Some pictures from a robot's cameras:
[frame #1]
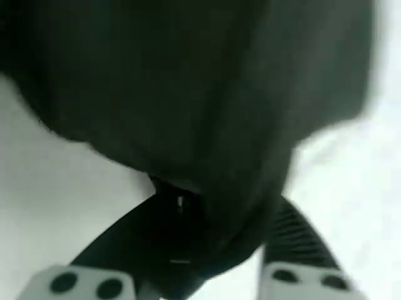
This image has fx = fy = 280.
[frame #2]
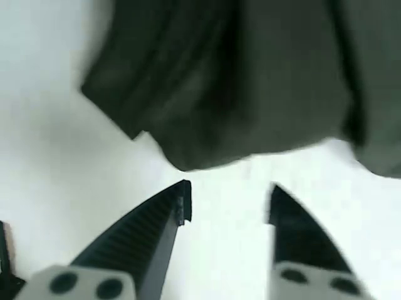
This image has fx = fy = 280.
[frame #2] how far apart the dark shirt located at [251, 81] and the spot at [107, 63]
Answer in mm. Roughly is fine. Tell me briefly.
About 89 millimetres apart.
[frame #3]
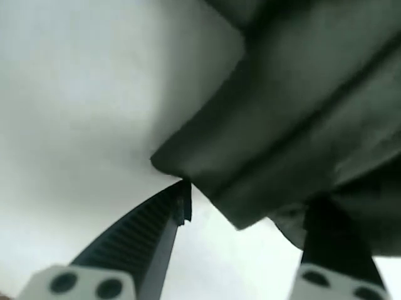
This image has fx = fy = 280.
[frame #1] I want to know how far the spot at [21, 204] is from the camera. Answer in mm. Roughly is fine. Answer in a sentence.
I'd estimate 132 millimetres.
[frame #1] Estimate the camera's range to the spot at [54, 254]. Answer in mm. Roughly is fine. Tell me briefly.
Somewhere near 146 millimetres.
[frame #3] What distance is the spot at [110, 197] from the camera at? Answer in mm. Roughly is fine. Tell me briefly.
Depth: 136 millimetres.
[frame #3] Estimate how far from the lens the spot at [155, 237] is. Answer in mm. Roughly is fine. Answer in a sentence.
It's roughly 96 millimetres from the lens.
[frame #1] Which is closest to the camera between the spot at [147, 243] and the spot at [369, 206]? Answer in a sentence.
The spot at [147, 243] is nearer.
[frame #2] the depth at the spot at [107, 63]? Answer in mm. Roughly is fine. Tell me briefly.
176 millimetres or so.
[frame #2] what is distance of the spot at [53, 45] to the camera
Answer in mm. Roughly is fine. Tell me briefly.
Roughly 181 millimetres.
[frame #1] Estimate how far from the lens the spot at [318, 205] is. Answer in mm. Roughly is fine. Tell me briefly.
127 millimetres or so.
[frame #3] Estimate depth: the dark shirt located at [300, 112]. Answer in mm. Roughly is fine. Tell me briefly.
88 millimetres from the camera.
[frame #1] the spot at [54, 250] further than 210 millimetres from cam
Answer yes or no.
no
